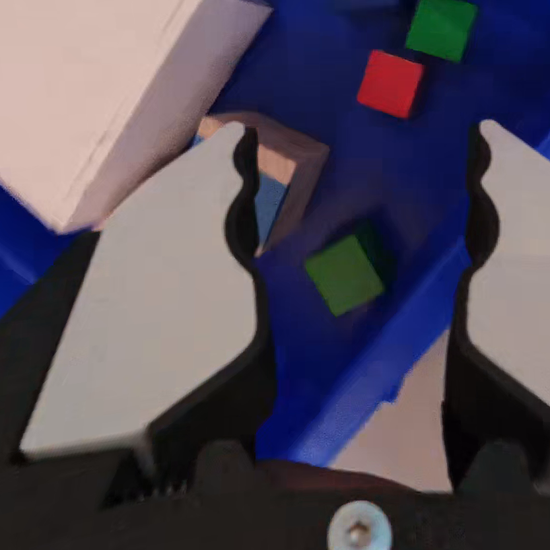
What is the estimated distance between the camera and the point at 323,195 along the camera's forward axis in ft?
0.74

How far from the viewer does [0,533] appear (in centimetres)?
6.4

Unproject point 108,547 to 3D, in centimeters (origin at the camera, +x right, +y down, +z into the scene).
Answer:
(-1.4, 2.3, 5.8)

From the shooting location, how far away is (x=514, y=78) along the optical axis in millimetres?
175

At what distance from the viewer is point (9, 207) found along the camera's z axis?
0.25 m

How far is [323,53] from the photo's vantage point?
20.1 centimetres

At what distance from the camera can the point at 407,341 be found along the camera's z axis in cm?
17.8

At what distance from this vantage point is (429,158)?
20.0 centimetres

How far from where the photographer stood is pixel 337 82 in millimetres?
204

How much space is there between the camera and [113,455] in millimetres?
69
